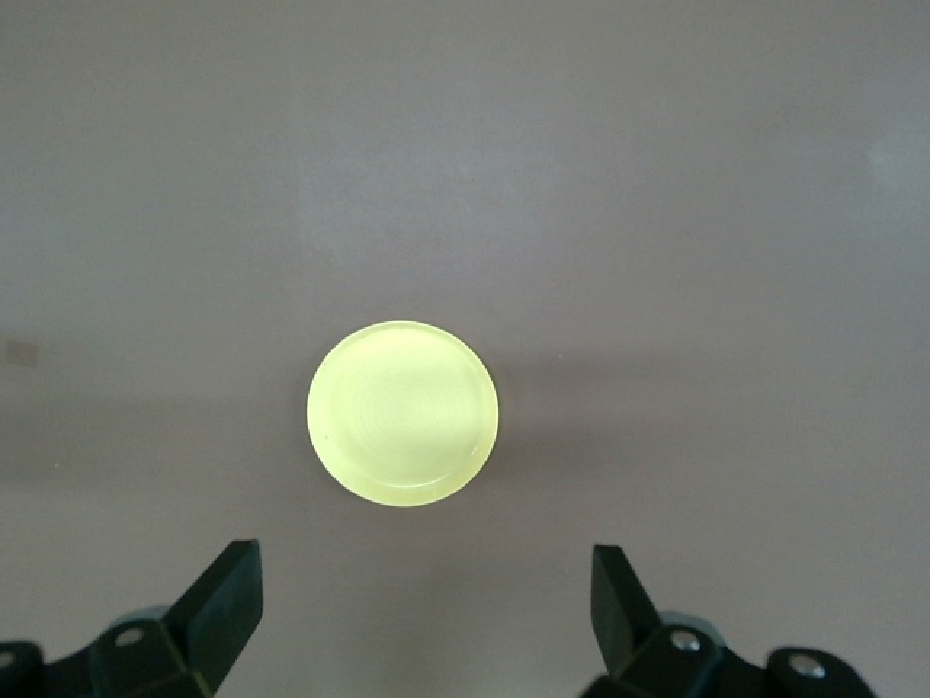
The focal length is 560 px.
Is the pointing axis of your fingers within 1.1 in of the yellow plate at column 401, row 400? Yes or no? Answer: no
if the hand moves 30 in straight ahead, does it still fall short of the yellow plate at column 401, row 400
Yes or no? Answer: no
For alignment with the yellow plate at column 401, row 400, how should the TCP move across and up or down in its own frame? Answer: 2.0 in left, 1.4 in down
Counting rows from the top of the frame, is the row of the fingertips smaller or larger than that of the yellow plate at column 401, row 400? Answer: larger
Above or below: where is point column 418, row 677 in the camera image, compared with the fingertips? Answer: below
